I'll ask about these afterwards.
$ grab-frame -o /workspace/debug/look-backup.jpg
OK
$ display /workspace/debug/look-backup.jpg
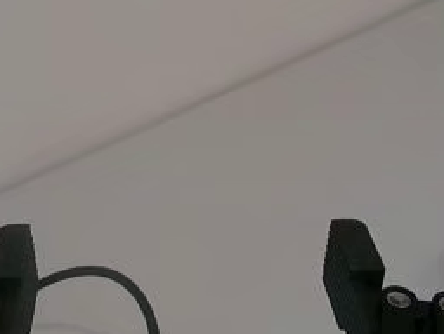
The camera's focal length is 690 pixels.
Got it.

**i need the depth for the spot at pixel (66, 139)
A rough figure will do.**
The depth is 551 millimeters.

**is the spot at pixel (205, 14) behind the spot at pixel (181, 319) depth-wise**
Yes.

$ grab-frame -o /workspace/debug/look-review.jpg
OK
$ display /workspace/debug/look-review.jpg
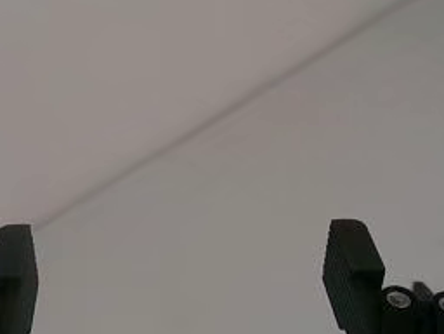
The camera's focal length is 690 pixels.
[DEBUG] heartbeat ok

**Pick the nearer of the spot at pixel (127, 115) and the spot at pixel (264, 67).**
The spot at pixel (127, 115).

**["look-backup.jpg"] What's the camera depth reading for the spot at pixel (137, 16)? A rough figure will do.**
Around 554 millimeters.

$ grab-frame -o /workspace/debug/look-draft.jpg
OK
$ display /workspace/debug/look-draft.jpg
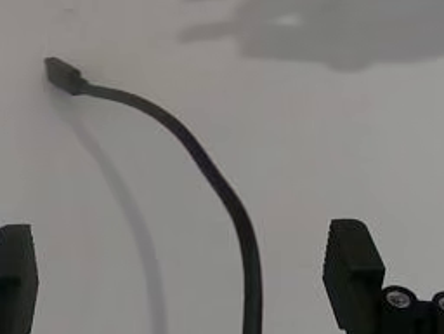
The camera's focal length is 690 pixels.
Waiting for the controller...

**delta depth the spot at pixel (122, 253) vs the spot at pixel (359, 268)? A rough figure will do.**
The spot at pixel (122, 253) sits 116 millimeters further back.

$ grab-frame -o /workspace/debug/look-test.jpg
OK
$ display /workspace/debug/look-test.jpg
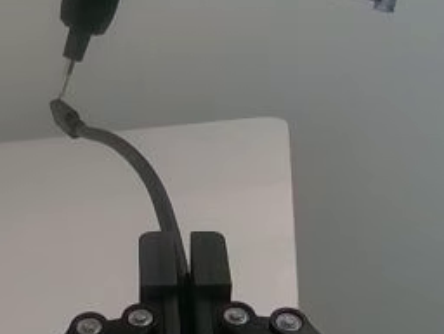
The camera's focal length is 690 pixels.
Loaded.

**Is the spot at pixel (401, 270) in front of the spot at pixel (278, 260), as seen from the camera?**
No.

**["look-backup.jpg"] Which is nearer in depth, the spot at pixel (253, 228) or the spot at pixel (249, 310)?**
The nearer one is the spot at pixel (249, 310).

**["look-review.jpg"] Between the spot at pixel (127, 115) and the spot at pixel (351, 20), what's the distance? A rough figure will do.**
Just about 307 millimeters.

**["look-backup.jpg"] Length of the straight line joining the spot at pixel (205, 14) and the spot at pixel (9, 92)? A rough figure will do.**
They're about 190 millimeters apart.

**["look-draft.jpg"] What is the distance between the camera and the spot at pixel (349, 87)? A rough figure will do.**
The camera is 307 millimeters from the spot at pixel (349, 87).

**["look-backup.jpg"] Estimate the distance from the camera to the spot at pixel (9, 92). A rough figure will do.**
503 millimeters.

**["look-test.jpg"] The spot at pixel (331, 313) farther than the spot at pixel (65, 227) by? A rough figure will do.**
Estimated 421 millimeters.

